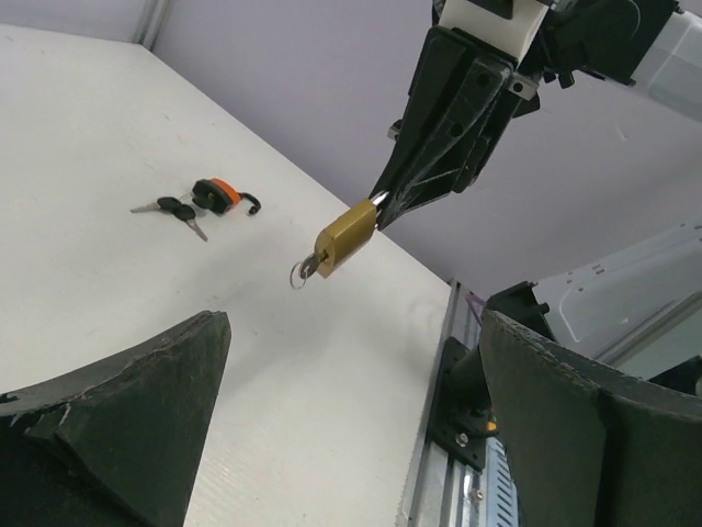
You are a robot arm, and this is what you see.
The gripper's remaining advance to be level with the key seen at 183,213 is 10 inches.
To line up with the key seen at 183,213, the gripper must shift left.
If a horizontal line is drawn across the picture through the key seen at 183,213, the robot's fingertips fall below it.
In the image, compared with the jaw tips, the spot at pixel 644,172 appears higher.
